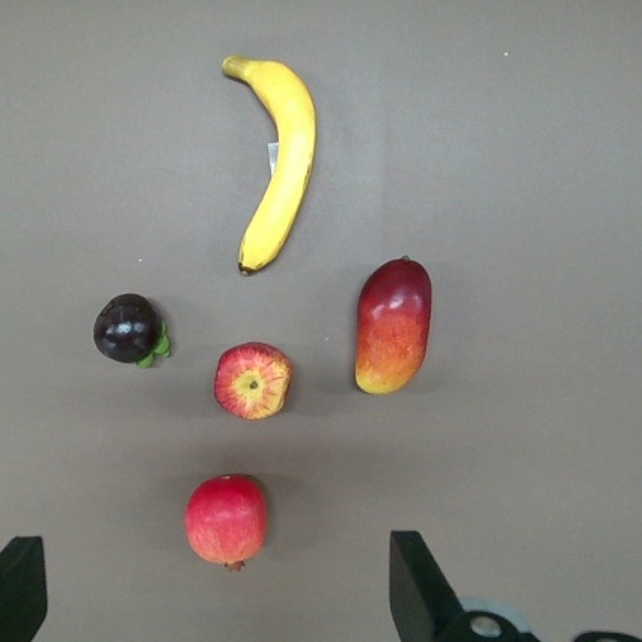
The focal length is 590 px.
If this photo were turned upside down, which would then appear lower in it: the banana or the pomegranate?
the banana
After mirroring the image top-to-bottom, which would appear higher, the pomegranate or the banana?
the pomegranate
